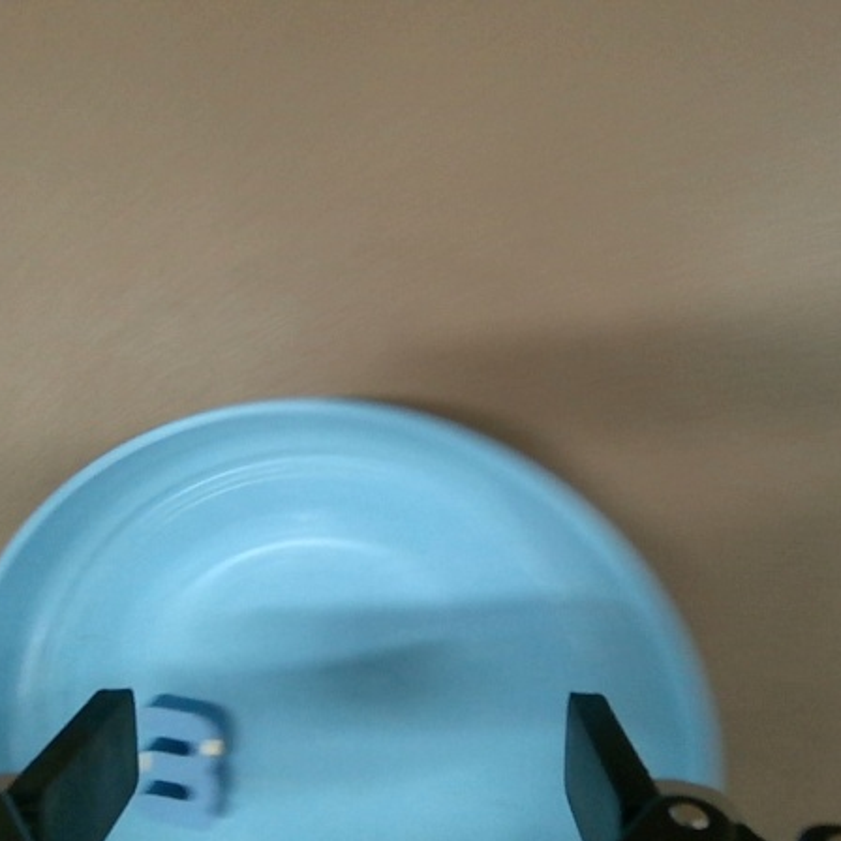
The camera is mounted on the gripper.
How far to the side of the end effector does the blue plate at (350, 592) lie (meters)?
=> left: 0.003 meters
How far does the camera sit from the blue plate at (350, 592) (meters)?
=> 0.203 meters
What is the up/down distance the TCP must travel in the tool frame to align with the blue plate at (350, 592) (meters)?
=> up: 0.022 meters
